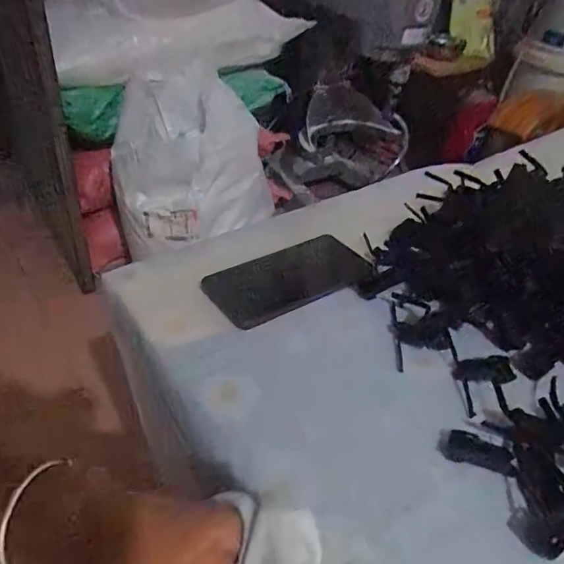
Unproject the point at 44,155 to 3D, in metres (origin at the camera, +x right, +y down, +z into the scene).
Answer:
(-0.527, -0.280, 1.109)

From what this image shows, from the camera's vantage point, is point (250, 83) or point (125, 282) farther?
point (250, 83)

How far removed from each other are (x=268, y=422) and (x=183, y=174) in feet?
2.403

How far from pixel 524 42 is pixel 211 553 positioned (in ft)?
5.226

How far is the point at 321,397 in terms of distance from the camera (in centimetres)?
38.5

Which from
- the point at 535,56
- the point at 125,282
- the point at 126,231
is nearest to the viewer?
the point at 125,282

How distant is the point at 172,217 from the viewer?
1.035 m

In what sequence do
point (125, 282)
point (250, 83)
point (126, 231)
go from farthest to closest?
1. point (250, 83)
2. point (126, 231)
3. point (125, 282)

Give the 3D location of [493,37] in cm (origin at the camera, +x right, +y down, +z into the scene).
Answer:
(65.7, -75.9, 154.9)

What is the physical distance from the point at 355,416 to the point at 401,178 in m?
0.361

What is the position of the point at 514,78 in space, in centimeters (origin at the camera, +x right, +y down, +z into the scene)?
(66.8, -58.4, 143.2)

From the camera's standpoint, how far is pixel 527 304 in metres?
0.452

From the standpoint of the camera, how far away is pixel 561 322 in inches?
17.24

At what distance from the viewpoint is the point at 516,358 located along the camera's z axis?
1.460ft

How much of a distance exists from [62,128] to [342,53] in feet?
2.415

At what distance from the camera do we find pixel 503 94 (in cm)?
147.2

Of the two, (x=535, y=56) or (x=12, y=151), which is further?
(x=535, y=56)

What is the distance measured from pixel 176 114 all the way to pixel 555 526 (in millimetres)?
1177

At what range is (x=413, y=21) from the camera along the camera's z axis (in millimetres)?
1184

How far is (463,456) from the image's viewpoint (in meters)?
0.362

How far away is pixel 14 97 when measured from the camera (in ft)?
3.140

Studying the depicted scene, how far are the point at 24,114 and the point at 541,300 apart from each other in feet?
3.227

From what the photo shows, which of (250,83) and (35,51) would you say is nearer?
(35,51)
